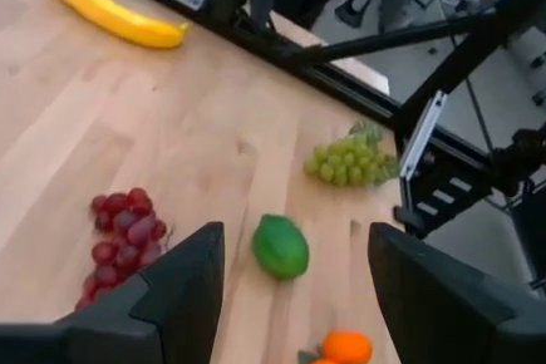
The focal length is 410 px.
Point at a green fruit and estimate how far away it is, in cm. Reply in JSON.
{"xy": [281, 251], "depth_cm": 39.5}
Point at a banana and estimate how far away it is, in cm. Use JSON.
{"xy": [144, 30], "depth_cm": 52.6}
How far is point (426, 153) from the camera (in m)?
0.740
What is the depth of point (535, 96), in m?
4.047
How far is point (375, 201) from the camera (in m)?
0.573
